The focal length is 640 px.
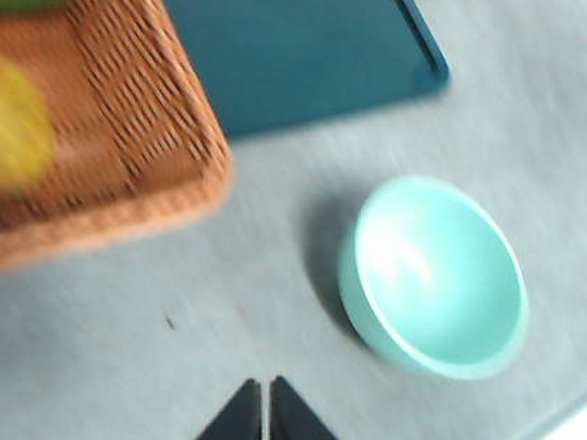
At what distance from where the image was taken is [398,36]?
0.532 metres

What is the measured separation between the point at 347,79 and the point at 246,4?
0.296 feet

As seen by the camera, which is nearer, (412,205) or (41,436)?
(41,436)

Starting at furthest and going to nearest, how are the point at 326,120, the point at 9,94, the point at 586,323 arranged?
the point at 586,323 > the point at 326,120 > the point at 9,94

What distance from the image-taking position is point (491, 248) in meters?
0.415

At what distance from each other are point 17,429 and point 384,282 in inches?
9.39

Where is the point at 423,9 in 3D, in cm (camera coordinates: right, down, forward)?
(11.1, -18.1, 56.6)

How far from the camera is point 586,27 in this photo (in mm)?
681

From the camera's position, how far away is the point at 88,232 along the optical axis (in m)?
0.281

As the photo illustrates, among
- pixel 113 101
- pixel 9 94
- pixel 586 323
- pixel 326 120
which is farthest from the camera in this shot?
pixel 586 323

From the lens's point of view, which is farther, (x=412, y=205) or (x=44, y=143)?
(x=412, y=205)

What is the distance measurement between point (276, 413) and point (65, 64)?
31.8 cm

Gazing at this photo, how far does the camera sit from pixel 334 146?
0.454m

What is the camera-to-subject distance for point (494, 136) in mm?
540

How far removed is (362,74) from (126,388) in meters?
0.295

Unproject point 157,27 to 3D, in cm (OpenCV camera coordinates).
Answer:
(-7.1, -10.1, 34.0)

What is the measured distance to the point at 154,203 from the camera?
30.1cm

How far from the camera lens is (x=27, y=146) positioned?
11.51 inches

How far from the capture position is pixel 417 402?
40.0cm

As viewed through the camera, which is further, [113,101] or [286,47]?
[286,47]

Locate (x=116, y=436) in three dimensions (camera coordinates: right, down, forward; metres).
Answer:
(-0.087, 0.106, 0.309)

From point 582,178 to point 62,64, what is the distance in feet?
1.431

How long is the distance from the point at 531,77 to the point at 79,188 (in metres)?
0.433
